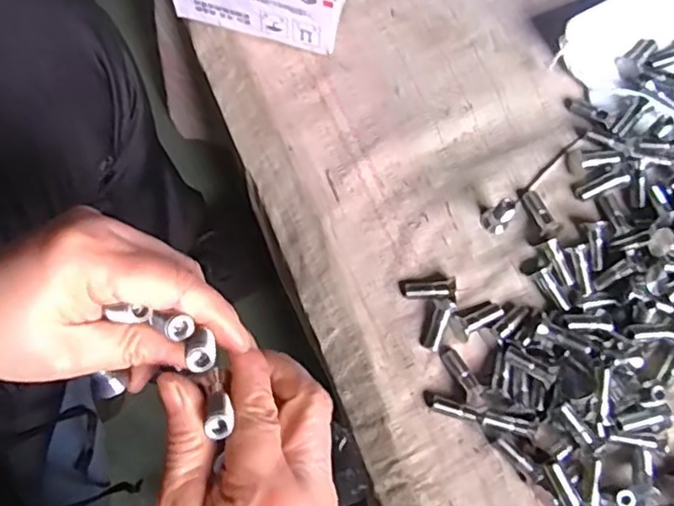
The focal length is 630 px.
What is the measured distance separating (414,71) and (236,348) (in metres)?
0.314

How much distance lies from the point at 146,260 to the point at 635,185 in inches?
14.71

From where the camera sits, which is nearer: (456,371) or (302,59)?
(456,371)

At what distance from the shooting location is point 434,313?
43.5 cm

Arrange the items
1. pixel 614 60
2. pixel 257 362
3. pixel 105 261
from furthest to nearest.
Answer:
1. pixel 614 60
2. pixel 257 362
3. pixel 105 261

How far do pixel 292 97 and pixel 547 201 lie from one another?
21.0cm

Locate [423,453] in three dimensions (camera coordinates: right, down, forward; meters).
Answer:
(0.057, 0.131, 0.415)

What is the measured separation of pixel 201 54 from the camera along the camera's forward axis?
51.0cm

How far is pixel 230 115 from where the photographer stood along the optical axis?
1.620 ft

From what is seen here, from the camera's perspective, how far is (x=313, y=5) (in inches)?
17.39

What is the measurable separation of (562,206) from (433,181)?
0.098m

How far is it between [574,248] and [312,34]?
0.250m

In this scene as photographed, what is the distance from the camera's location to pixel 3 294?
0.233 m

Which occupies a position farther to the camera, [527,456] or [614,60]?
[614,60]

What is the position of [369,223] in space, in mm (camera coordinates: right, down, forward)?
(24, -22, 464)

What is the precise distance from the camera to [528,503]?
410mm

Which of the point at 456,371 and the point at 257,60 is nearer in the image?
the point at 456,371

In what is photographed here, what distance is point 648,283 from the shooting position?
1.433ft

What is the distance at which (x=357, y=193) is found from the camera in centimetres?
46.9

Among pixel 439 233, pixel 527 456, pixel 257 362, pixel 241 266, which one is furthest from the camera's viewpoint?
pixel 241 266

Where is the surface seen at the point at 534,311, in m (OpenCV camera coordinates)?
(0.140, 0.041, 0.447)

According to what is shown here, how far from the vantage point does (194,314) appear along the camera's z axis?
0.251m

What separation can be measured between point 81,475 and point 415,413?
30.3cm
